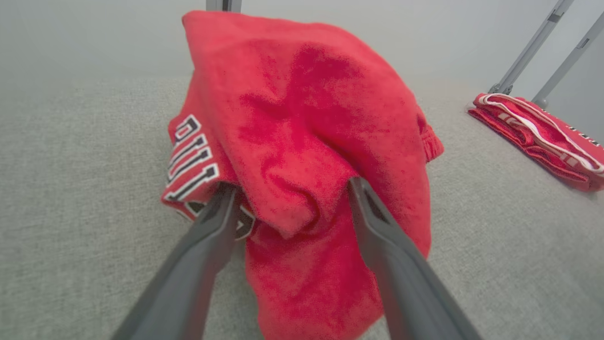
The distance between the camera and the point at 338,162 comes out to eleven centimetres.
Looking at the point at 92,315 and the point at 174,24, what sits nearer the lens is the point at 92,315.
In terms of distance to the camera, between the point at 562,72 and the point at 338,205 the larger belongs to the point at 562,72.
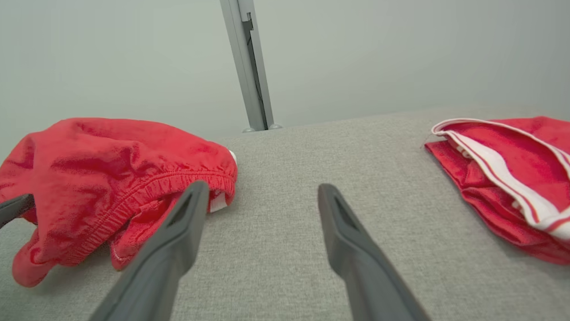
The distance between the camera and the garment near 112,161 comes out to twenty centimetres.
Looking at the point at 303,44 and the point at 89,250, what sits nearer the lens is the point at 89,250.
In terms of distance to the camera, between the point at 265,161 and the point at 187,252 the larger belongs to the point at 265,161.
